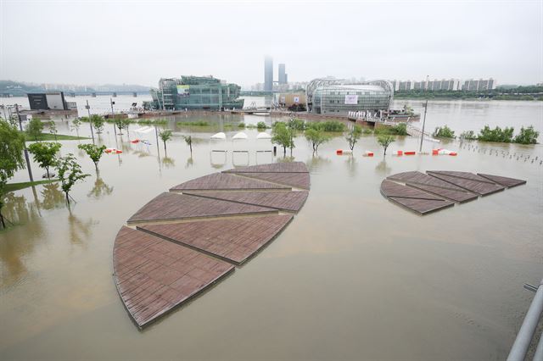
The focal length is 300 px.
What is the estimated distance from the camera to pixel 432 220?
57.8 feet

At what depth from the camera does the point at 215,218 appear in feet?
57.3

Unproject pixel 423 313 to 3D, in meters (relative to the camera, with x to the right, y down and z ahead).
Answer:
(5.28, 4.63, 10.45)

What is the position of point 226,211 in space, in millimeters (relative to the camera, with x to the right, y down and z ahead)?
(-2674, 1859, 18094)

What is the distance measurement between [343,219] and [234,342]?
10.1 m

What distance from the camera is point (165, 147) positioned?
36844 mm

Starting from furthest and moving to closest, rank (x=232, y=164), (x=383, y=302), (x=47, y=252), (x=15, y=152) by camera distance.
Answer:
(x=232, y=164) > (x=15, y=152) > (x=47, y=252) > (x=383, y=302)

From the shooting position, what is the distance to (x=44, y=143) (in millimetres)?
22578

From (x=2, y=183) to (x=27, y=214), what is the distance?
283cm

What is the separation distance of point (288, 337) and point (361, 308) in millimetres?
2913

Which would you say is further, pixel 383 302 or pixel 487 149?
pixel 487 149

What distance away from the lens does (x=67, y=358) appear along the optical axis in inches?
343

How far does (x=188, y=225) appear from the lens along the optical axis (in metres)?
16.3

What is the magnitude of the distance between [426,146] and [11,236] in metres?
42.4

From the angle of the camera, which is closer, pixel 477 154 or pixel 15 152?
pixel 15 152

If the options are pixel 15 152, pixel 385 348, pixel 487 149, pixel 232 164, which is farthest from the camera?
pixel 487 149

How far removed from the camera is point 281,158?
32969mm

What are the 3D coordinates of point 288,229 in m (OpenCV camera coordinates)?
(0.90, 2.65, 16.34)

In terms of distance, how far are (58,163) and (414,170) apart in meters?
28.4

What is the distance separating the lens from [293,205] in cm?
1906

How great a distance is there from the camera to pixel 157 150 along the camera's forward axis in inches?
1409

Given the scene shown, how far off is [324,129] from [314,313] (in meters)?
48.2

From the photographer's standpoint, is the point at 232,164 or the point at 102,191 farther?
the point at 232,164
